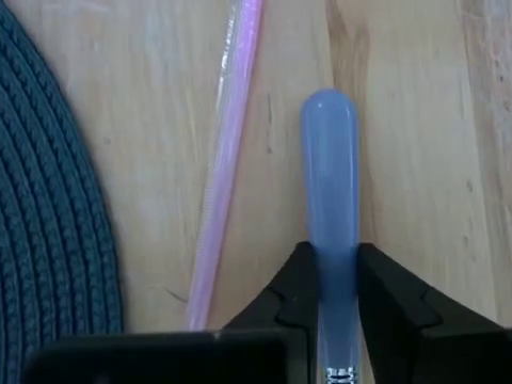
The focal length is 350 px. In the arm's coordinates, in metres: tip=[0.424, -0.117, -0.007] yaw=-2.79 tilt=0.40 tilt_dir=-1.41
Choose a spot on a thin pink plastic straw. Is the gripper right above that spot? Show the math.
Thin pink plastic straw: at (224, 170)
Where the gripper would land: (333, 255)
Error right in the picture ≈ -0.033 m
Error up in the picture ≈ 0.026 m
Picture right, in the arm's axes = (cos(yaw), sin(yaw)) = (cos(-2.79), sin(-2.79)) = (-0.939, -0.344)
Picture up, in the arm's axes = (-sin(yaw), cos(yaw)) = (0.344, -0.939)
Move = error right · picture right + error up · picture up = -0.033 · (-0.939, -0.344) + 0.026 · (0.344, -0.939) = (0.040, -0.013) m
Target = tip + move = (0.424, -0.117) + (0.040, -0.013) = (0.464, -0.130) m
Length of the move = √(0.040² + (-0.013)²) = 0.042 m
Lined up (within 0.02 m)? 0.042 ≥ 0.02, so no
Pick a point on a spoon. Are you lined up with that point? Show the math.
Spoon: at (330, 170)
Where the gripper would land: (333, 255)
Error right in the picture ≈ -0.005 m
Error up in the picture ≈ 0.025 m
Picture right, in the arm's axes = (cos(yaw), sin(yaw)) = (cos(-2.79), sin(-2.79)) = (-0.939, -0.344)
Picture up, in the arm's axes = (-sin(yaw), cos(yaw)) = (0.344, -0.939)
Move = error right · picture right + error up · picture up = -0.005 · (-0.939, -0.344) + 0.025 · (0.344, -0.939) = (0.013, -0.022) m
Target = tip + move = (0.424, -0.117) + (0.013, -0.022) = (0.437, -0.139) m
Length of the move = √(0.013² + (-0.022)²) = 0.026 m
Lined up (within 0.02 m)? 0.026 ≥ 0.02, so no
